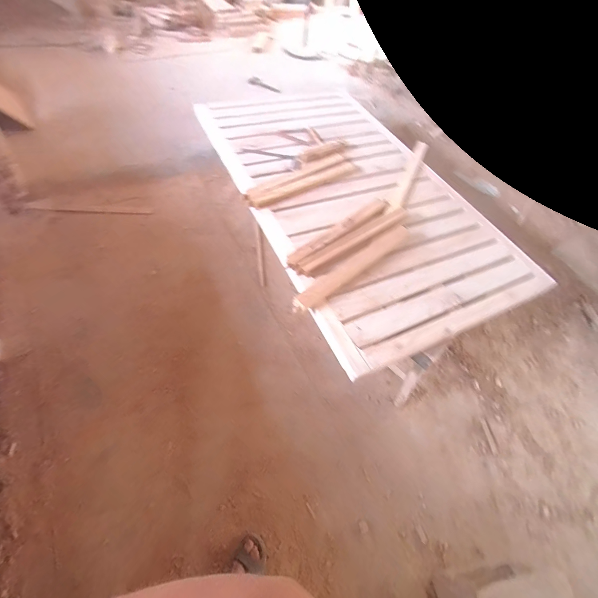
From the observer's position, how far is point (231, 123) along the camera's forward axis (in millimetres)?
1801

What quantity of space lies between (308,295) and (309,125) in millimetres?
1299

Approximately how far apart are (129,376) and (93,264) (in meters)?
0.757

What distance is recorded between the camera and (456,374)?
63.44 inches

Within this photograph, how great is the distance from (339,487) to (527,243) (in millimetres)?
2112

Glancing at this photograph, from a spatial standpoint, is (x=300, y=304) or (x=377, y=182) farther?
(x=377, y=182)

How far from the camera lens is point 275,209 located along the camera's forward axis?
4.434 feet

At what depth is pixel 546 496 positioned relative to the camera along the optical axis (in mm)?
1334

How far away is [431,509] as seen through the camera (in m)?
1.270

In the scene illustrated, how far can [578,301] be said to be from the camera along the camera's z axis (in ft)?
6.422

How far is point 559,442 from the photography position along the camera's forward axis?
1477 mm

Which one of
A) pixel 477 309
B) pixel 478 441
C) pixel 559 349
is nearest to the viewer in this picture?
pixel 477 309

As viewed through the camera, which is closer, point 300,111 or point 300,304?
point 300,304

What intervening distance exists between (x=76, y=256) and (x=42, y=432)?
0.979m

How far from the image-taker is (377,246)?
4.091ft

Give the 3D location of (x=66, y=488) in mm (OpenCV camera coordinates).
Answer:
(-884, 723, 1166)

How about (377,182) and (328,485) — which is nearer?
(328,485)

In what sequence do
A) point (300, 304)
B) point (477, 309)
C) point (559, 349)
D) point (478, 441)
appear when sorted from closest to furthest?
point (300, 304)
point (477, 309)
point (478, 441)
point (559, 349)

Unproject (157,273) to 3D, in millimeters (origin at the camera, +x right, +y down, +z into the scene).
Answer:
(-834, -151, 1811)

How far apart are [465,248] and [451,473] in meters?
0.999

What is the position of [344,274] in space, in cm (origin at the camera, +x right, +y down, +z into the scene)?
(17.2, -9.3, 117.1)

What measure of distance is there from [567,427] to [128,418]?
2078 millimetres

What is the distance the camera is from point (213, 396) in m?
1.403
